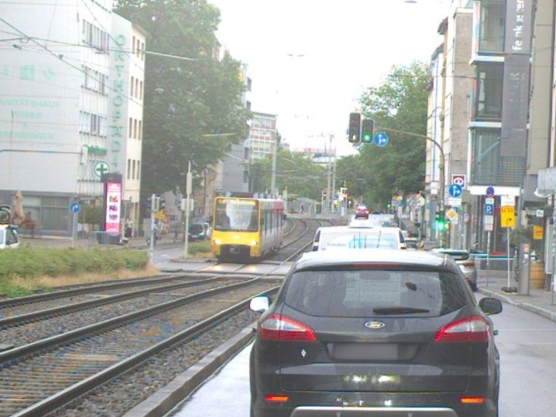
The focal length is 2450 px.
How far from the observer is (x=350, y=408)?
16552mm

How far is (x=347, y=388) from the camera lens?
1653 cm

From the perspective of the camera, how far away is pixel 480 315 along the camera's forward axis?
16.6 meters

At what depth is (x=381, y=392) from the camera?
54.2ft

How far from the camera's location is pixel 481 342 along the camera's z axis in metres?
16.6

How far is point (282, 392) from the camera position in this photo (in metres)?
16.7

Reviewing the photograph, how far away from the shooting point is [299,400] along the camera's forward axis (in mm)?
16676

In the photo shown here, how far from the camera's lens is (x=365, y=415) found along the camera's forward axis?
54.1 feet
